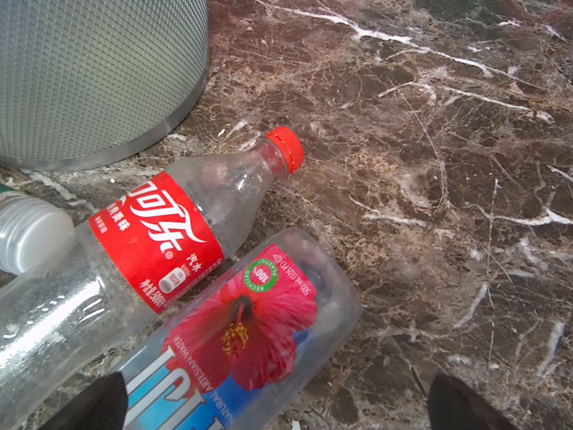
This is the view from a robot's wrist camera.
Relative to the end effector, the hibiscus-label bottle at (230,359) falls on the left.
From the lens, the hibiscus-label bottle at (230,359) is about 13 cm away.
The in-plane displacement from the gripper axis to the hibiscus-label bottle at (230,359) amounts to 2 cm to the left and 2 cm down.
